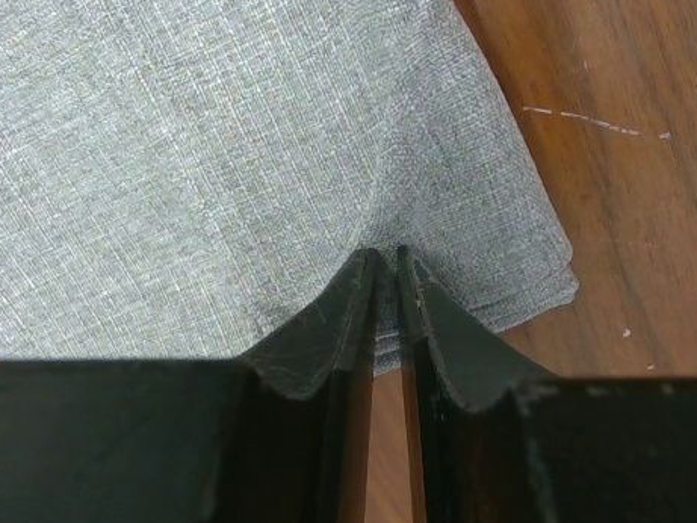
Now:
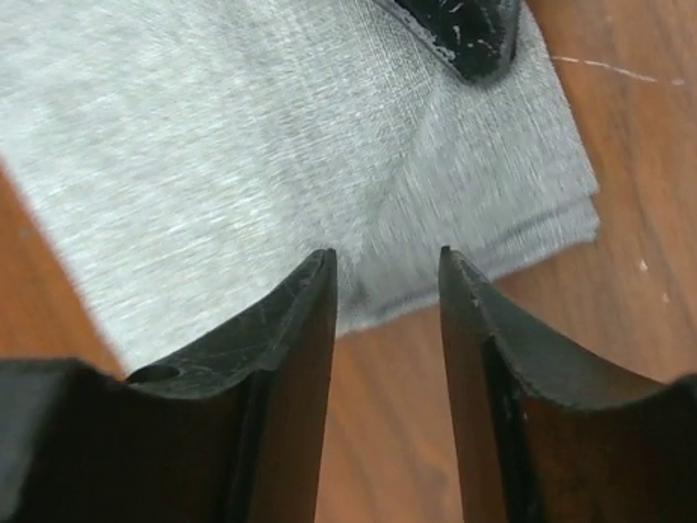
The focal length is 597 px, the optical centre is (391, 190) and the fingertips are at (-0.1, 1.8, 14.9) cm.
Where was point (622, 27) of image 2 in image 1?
[601, 74]
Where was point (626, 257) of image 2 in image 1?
[608, 324]
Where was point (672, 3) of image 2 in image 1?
[657, 47]
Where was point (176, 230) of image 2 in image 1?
[107, 294]
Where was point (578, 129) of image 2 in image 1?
[547, 193]
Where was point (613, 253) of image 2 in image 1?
[593, 319]
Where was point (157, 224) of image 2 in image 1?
[87, 288]
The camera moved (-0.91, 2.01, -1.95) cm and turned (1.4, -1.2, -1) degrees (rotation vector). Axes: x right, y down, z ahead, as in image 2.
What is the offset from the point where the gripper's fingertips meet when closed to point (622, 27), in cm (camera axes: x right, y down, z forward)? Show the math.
Same point in image 1: (601, 74)
Lens distortion: small
Corrected for the turn = (601, 74) rotated by (-1.4, 1.2, 1) degrees = (616, 92)
Parallax in y = 92 − 27 = 65 px
Pixels from centre = 92 − 190 = -98 px
Depth = (focal length × move down − pixels from centre × move ahead) ÷ parallax = (597 × 2.01 − (-98) × (-1.95)) ÷ 65 = (1199.97 − 191.1) ÷ 65 = 1008.87 ÷ 65 = 15.5 cm
Right of the camera = (x − centre x) × depth ÷ focal length = (622 − 391) × 15.5 ÷ 597 = 6.0 cm
Down from the camera = (y − centre y) × depth ÷ focal length = (27 − 190) × 15.5 ÷ 597 = -4.2 cm
From the fingertips = (right, down, depth) − fingertips = (6.0, -4.2, 15.5) − (-0.1, 1.8, 14.9) = (6.1, -6.0, 0.6) cm
Between the fingers? no
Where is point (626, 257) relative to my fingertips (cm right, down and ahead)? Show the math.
Same point in image 1: (608, 324)
Lens distortion: small
Corrected for the turn = (608, 324) rotated by (-1.4, 1.2, 1) degrees = (621, 344)
Parallax in y = 344 − 257 = 87 px
Pixels from centre = 344 − 190 = 154 px
Depth = (focal length × move down − pixels from centre × move ahead) ÷ parallax = (597 × 2.01 − 154 × (-1.95)) ÷ 87 = (1199.97 − (-300.3)) ÷ 87 = 1500.27 ÷ 87 = 17.2 cm
Right of the camera = (x − centre x) × depth ÷ focal length = (626 − 391) × 17.2 ÷ 597 = 6.8 cm
Down from the camera = (y − centre y) × depth ÷ focal length = (257 − 190) × 17.2 ÷ 597 = 1.9 cm
From the fingertips = (right, down, depth) − fingertips = (6.8, 1.9, 17.2) − (-0.1, 1.8, 14.9) = (6.9, 0.1, 2.3) cm
Between the fingers? no
